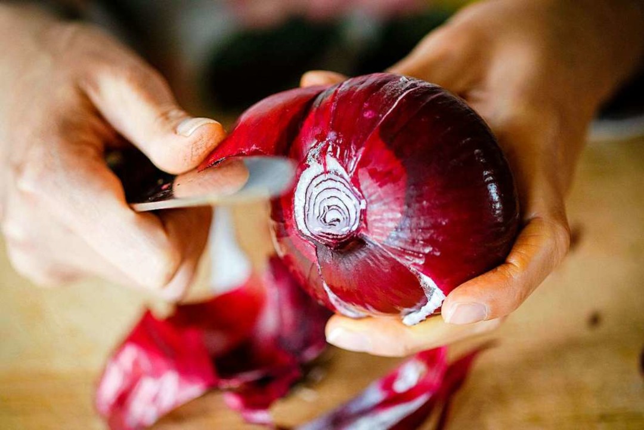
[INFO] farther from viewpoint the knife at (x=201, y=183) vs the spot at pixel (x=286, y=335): the spot at pixel (x=286, y=335)
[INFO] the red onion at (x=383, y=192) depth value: 27 centimetres
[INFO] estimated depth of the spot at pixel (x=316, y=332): 39 centimetres
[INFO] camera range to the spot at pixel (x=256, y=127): 29 centimetres
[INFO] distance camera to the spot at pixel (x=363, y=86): 28 centimetres
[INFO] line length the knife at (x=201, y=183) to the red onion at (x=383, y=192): 7 centimetres
